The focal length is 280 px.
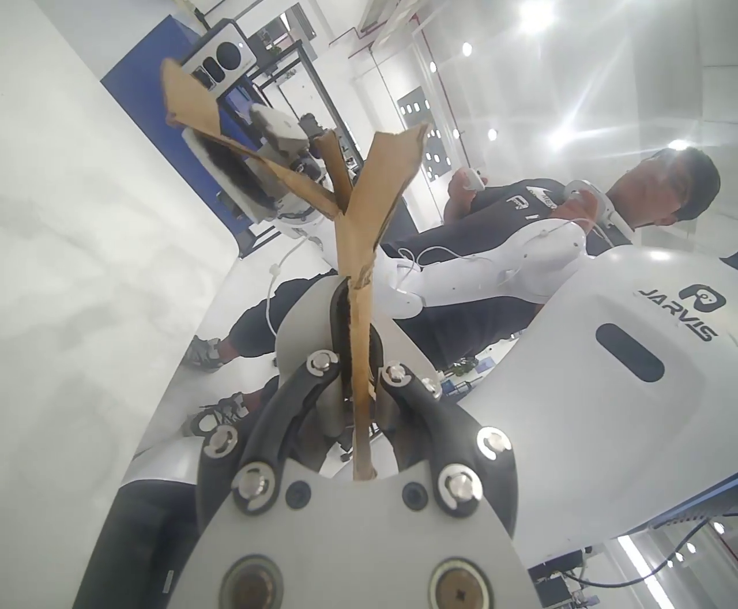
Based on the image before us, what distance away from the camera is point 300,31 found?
5.22 meters

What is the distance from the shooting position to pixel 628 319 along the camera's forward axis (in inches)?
10.19

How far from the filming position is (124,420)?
236 mm

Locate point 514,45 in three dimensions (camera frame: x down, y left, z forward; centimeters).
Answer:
(-416.7, -251.3, 409.8)

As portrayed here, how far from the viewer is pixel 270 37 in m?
5.05

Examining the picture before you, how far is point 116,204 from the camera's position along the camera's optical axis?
0.35 meters

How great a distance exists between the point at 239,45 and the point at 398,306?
45.7 centimetres

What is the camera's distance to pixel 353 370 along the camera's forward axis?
0.11 meters

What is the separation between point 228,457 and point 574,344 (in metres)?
0.36

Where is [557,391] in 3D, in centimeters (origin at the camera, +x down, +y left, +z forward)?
(9.7, -22.0, 29.7)

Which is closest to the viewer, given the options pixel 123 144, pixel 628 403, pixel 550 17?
pixel 628 403

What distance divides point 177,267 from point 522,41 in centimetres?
609.2

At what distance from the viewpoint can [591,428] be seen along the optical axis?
0.847 ft

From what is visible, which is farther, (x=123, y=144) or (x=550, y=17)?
(x=550, y=17)

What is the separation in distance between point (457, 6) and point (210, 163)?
7.02 metres

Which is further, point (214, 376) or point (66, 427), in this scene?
point (214, 376)

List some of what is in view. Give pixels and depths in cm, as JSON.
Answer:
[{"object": "carton", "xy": [361, 278], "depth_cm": 10.7}]

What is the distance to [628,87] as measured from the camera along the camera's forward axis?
10.322ft
